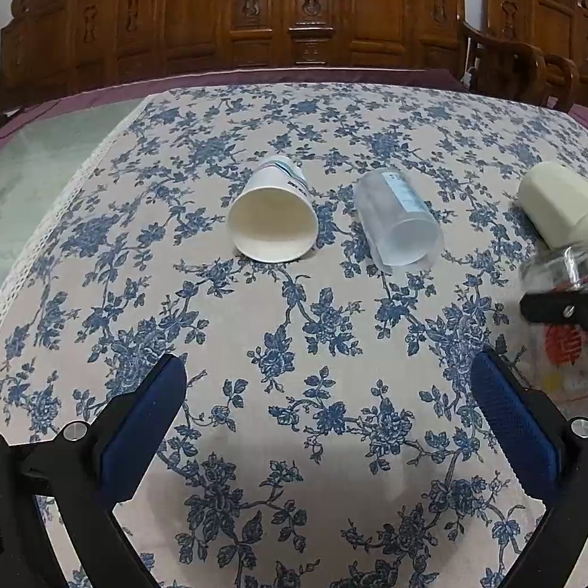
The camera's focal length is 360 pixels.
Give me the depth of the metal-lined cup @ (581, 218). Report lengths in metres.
0.245
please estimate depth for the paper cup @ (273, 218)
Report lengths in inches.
10.6
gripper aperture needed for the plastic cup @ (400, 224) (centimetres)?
5.4
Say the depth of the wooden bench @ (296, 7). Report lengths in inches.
41.6
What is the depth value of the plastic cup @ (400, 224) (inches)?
10.4
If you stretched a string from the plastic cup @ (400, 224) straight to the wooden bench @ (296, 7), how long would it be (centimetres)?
119.3
